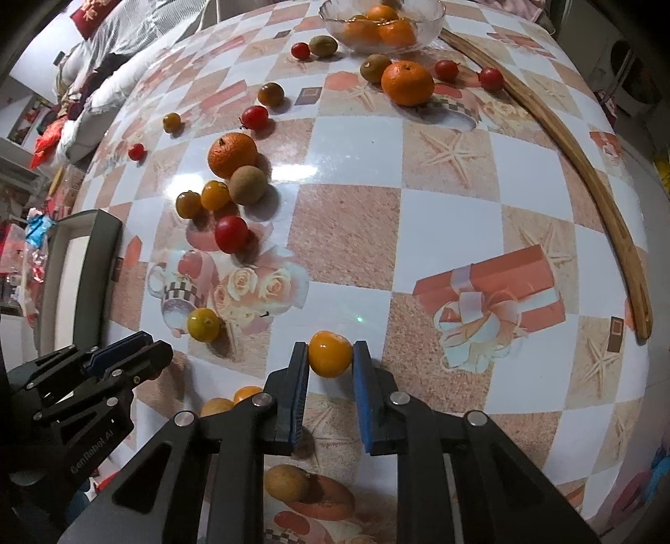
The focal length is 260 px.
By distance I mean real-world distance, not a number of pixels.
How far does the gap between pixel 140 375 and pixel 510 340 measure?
8.54 inches

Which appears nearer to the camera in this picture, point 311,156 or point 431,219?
point 431,219

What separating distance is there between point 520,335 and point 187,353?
0.722 ft

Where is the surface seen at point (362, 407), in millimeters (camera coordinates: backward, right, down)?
(-80, 11, 41)

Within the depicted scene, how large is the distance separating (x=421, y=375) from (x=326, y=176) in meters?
0.135

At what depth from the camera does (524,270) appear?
12.2cm

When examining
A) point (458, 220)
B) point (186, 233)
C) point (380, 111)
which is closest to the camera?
point (458, 220)

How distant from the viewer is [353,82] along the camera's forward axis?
0.554 ft

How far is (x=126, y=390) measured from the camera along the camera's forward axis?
0.311 feet

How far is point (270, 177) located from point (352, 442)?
0.181 meters

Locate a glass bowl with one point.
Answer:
[431, 16]

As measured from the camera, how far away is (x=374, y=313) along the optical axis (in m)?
0.139

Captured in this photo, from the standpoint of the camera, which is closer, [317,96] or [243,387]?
[243,387]

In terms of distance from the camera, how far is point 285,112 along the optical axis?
6.99 inches

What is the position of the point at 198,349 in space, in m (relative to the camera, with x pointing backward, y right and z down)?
(-0.161, -0.092, 0.045)

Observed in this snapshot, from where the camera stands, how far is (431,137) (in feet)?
0.481

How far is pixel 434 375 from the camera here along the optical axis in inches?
4.98

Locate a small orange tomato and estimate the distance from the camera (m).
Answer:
(330, 354), 0.114 m

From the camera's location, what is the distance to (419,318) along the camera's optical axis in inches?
5.24

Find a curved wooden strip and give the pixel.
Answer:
[586, 167]
